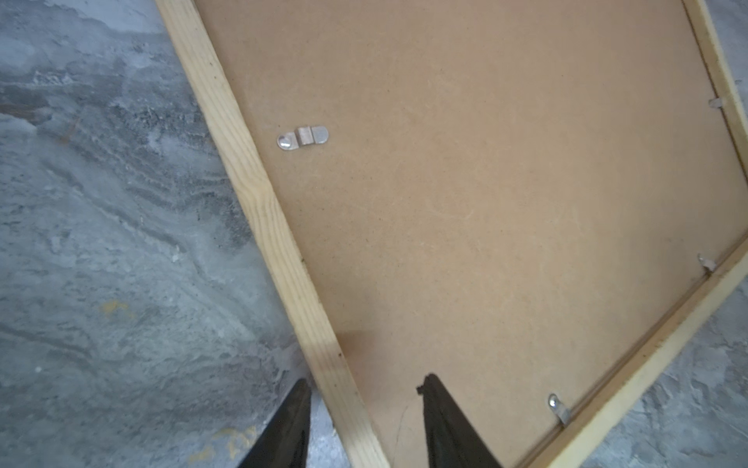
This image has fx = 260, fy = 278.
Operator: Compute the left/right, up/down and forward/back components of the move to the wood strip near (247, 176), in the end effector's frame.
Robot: left 4.8 cm, up 6.1 cm and forward 4.8 cm
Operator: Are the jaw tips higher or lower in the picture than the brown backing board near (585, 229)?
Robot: lower
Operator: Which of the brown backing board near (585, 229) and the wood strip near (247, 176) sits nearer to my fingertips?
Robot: the wood strip
